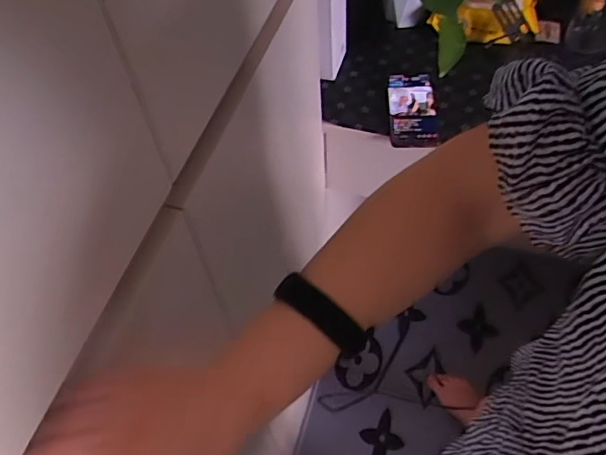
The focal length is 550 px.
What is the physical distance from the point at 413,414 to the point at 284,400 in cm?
122.5

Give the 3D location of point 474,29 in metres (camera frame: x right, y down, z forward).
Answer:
(0.316, -0.365, 1.016)

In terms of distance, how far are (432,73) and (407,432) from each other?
96.5cm

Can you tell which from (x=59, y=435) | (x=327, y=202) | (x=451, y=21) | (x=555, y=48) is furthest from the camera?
(x=327, y=202)

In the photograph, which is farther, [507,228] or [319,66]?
[319,66]

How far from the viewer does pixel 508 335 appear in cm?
162.3

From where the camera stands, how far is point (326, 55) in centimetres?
100.5

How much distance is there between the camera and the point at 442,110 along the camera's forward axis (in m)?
0.932

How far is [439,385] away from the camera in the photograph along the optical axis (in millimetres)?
1535

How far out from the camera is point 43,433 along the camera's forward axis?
1.164 ft

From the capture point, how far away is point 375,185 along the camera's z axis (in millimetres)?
1015

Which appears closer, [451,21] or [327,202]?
[451,21]

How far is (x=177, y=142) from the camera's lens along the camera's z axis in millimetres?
804

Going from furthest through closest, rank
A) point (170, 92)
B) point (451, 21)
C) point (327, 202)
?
point (327, 202) → point (451, 21) → point (170, 92)

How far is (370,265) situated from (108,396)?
0.676ft

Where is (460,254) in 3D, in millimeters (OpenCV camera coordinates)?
(117, 20, 407)

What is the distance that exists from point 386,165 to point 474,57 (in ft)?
0.899

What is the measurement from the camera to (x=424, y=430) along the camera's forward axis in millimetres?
1482

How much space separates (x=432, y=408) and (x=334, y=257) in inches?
48.36

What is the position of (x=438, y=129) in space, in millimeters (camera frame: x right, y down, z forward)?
(223, -162, 909)

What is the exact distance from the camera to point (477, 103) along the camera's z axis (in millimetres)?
950

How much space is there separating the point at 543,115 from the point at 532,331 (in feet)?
4.856
